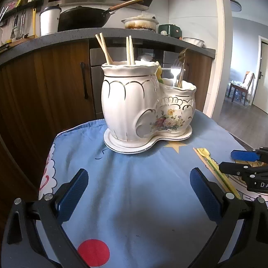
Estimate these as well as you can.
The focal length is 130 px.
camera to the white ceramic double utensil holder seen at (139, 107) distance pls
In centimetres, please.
Maybe 16.5 cm.
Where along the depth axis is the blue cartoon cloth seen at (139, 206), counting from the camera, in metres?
Depth: 0.146 m.
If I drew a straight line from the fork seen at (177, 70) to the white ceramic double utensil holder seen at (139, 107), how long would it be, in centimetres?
My estimate is 14.6 cm.
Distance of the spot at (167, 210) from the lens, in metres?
0.139 m from the camera.
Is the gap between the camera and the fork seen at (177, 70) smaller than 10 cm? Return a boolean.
false
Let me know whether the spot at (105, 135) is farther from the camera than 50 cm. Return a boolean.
false
